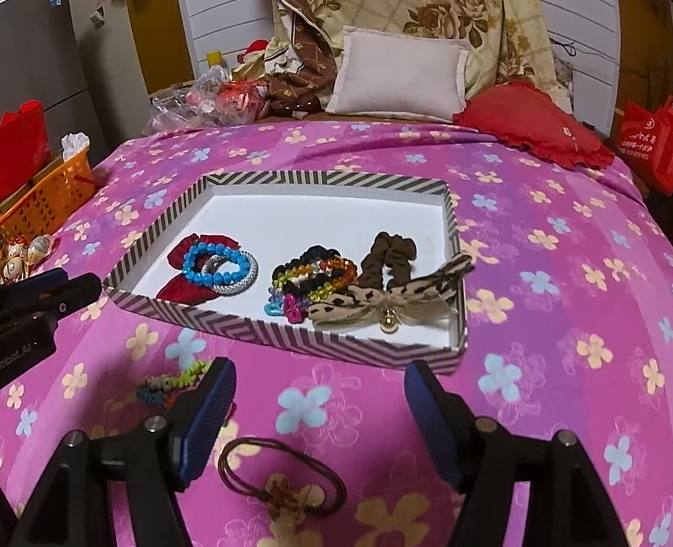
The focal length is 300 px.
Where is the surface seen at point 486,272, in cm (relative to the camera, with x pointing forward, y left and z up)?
(26.2, -14.2, 0.2)

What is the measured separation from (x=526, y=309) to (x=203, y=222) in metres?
0.37

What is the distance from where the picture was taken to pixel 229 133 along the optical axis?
0.66 metres

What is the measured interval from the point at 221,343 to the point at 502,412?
0.710 feet

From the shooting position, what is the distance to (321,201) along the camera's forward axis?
0.36m

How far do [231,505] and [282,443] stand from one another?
0.05 m

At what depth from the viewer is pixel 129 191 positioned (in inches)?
19.20

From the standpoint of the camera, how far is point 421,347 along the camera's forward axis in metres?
0.17

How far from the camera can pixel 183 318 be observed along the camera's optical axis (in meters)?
0.22

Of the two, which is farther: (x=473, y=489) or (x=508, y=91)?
(x=508, y=91)

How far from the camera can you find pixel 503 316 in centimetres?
22.3

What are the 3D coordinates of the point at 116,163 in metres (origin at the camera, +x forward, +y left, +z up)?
(0.609, 0.581, 0.304)

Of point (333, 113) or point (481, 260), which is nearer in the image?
point (481, 260)

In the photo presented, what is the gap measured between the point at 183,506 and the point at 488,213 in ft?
1.35

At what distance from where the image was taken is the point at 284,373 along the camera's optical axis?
20.3 centimetres

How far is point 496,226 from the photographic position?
1.023 feet

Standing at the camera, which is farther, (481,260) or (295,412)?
(481,260)

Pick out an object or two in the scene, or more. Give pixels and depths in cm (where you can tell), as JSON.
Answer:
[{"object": "brown hair tie", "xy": [282, 475]}, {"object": "bedspread", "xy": [553, 293], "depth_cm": 23.6}, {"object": "ribbon bow", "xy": [395, 295], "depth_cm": 22.1}]
